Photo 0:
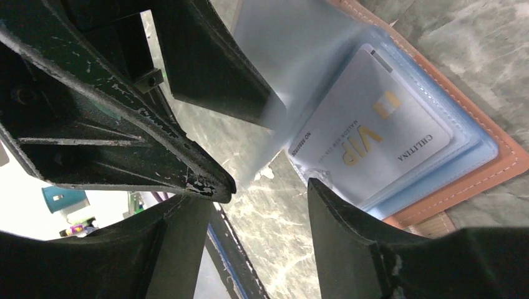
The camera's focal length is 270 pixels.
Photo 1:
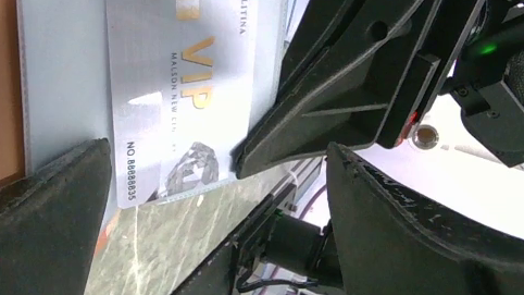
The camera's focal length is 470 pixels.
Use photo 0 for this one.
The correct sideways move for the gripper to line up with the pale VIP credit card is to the right.
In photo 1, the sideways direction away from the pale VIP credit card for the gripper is right.
